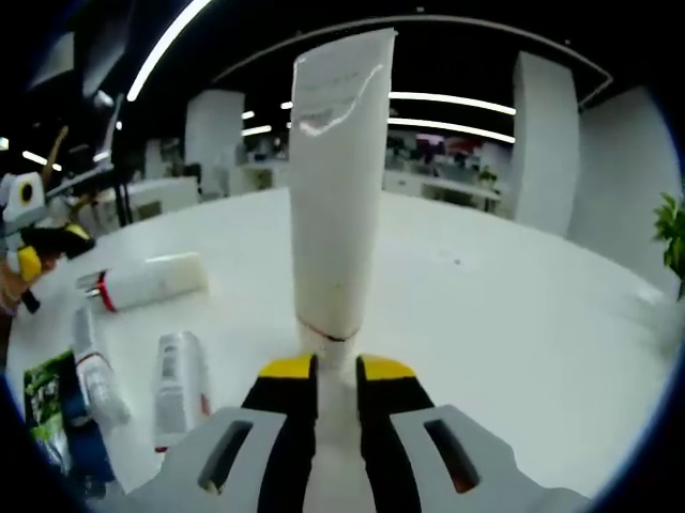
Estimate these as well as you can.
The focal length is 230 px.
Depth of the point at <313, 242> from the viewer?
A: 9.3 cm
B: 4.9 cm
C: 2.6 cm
A
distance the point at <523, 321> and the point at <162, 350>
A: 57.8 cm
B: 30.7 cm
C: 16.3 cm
B
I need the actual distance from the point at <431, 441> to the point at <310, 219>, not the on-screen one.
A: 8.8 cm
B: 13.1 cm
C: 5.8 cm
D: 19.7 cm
A
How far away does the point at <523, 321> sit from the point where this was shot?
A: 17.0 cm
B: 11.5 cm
A
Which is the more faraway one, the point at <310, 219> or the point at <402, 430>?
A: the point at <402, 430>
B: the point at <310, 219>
B
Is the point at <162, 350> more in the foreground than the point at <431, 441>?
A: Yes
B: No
B
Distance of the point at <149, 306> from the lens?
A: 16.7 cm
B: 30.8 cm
A
